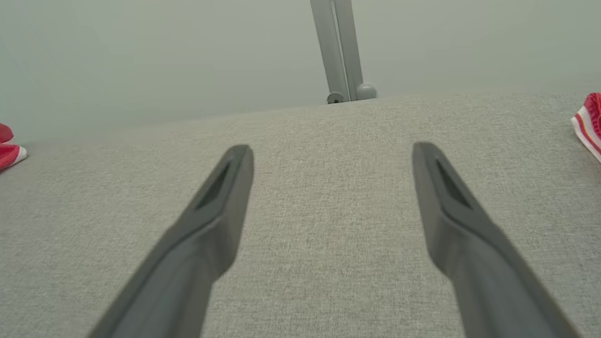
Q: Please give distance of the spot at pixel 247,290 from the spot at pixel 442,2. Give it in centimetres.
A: approx. 61.7 centimetres
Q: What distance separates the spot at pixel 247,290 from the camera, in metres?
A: approx. 0.265 metres
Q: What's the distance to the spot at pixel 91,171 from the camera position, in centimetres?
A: approx. 45.1 centimetres
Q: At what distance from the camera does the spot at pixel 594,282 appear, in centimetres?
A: approx. 21.7 centimetres
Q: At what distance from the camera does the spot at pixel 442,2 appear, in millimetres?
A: approx. 669 millimetres
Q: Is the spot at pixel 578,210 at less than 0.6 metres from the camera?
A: yes
